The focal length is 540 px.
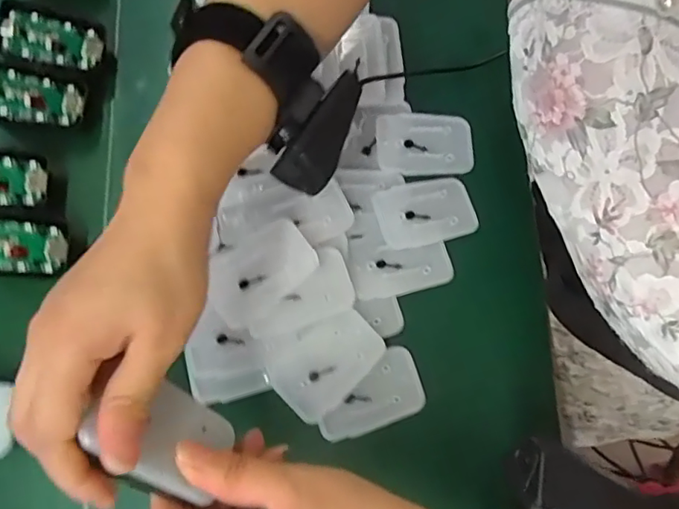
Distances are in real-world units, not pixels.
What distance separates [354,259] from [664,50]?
8.14 inches

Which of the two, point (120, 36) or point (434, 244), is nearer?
point (434, 244)

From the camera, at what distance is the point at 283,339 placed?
33.8cm

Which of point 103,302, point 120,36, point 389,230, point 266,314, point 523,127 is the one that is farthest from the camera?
point 120,36

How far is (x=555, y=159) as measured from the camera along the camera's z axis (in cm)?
26.1

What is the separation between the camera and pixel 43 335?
0.686 feet

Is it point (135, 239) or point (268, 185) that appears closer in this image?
point (135, 239)

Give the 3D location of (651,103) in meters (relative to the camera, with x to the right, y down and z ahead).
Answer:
(0.125, -0.061, 0.221)

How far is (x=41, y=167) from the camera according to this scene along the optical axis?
0.368m

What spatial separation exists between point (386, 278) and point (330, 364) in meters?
0.067

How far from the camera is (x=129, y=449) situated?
214 millimetres

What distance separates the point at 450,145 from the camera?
388mm

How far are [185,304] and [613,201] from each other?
0.190 metres

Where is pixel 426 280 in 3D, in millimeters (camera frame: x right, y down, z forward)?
(57, 17, 359)

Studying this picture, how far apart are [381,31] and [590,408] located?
349 mm

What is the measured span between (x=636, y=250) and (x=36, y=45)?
0.395m

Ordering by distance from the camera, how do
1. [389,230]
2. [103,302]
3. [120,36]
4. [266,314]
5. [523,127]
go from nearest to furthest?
1. [103,302]
2. [523,127]
3. [266,314]
4. [389,230]
5. [120,36]

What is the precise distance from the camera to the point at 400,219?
0.369 m

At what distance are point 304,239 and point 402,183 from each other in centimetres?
8.5

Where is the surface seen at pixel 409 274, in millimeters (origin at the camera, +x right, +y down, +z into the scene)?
(46, 13, 360)

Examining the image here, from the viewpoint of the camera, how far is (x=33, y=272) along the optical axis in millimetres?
351

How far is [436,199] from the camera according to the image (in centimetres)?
37.4

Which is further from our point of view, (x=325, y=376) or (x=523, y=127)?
(x=325, y=376)
